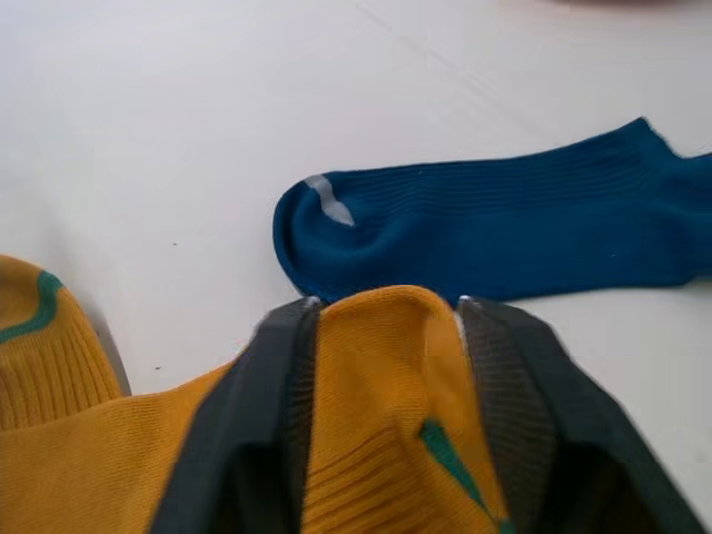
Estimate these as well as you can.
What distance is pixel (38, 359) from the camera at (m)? Roughly 0.143 m.
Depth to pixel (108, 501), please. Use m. Roughly 0.116 m.
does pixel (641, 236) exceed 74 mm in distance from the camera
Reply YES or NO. YES.
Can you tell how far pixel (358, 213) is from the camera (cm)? Roughly 18.3 cm.
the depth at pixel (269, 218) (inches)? Roughly 7.4 in.
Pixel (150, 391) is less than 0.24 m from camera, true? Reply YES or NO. YES.
